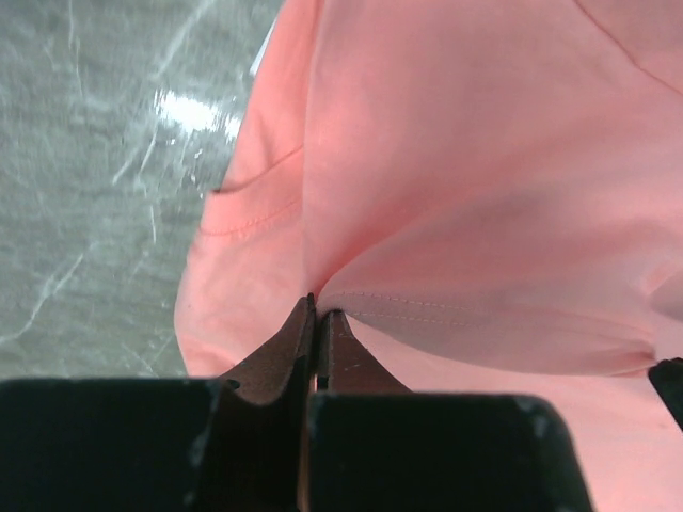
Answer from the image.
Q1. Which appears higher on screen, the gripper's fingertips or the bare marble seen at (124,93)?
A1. the bare marble seen at (124,93)

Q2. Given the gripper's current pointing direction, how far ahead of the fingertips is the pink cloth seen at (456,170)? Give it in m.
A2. roughly 0.064 meters

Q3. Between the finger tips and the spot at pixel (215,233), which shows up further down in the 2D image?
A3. the finger tips

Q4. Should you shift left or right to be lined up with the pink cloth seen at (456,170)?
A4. right

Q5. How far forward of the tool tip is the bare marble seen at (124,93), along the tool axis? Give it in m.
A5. roughly 0.083 meters

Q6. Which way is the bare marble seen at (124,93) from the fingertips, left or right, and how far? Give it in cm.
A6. left 8.6 centimeters

